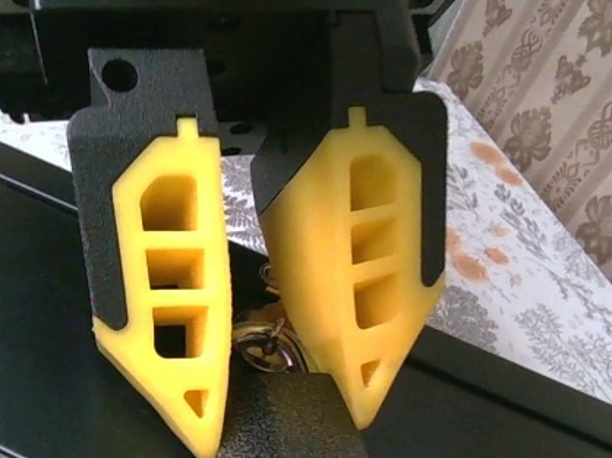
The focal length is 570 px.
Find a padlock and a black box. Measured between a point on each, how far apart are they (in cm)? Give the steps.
Padlock: pixel (289, 447), depth: about 11.3 cm
Black box: pixel (3, 322), depth: about 14.2 cm
Difference in the image plane: about 7.3 cm
Depth difference = 14.2 - 11.3 = 2.9 cm
Total distance = sqrt(difference in the image plane^2 + depth difference^2) = sqrt(7.3^2 + 2.9^2) = 7.9 cm
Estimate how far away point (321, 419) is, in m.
0.12
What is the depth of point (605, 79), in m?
0.53
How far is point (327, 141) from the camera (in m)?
0.11
